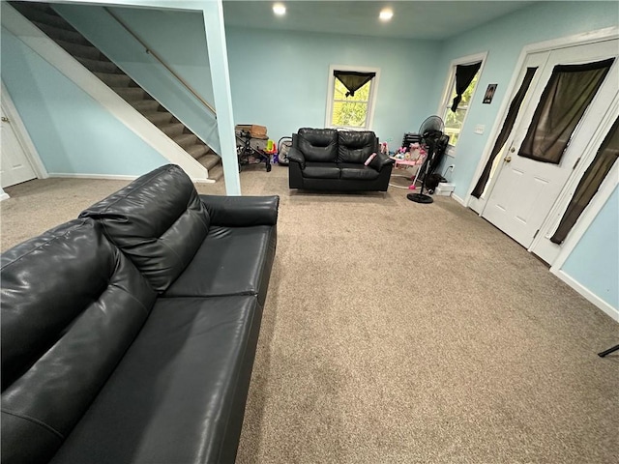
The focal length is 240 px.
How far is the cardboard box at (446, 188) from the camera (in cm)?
381.7
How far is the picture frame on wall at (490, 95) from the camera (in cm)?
316.3
